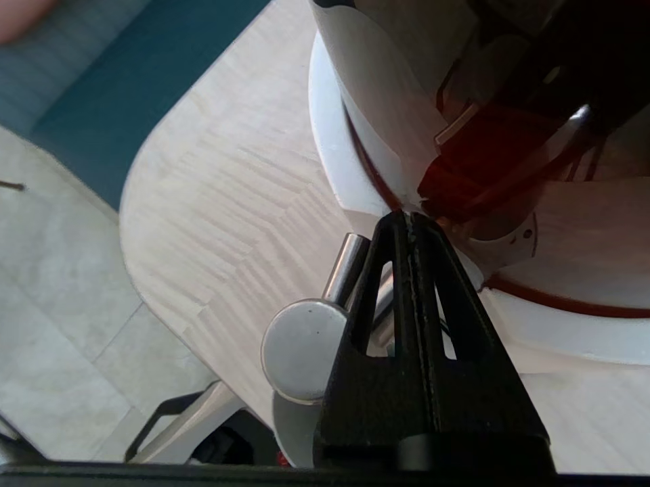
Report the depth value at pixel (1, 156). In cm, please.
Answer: 177.0 cm.
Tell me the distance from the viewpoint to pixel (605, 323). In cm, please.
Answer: 11.2 cm.
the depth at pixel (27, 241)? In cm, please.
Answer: 160.8 cm.
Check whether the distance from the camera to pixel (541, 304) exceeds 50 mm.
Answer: Yes.
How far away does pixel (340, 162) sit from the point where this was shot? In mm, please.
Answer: 143 mm.
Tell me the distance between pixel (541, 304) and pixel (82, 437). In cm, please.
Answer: 151.8 cm.
